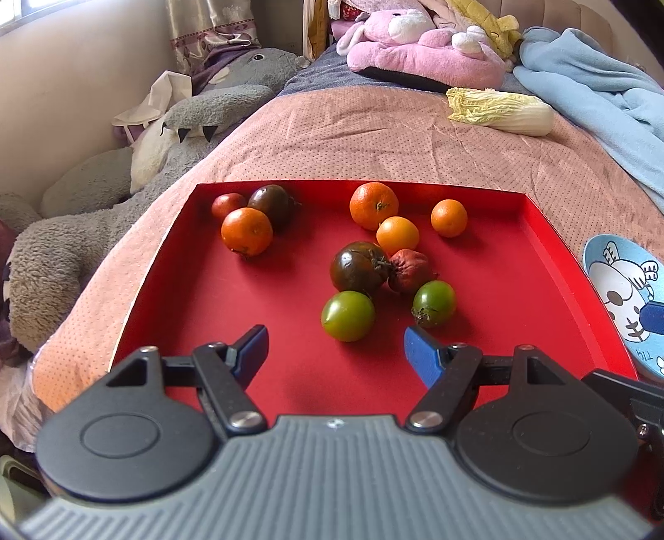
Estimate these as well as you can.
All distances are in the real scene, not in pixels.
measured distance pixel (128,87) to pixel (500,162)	53.1 in.
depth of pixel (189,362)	3.6 in.
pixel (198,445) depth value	1.9 in.
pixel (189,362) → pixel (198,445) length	1.8 in.
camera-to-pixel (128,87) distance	36.3 in.
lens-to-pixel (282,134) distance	15.5 in.
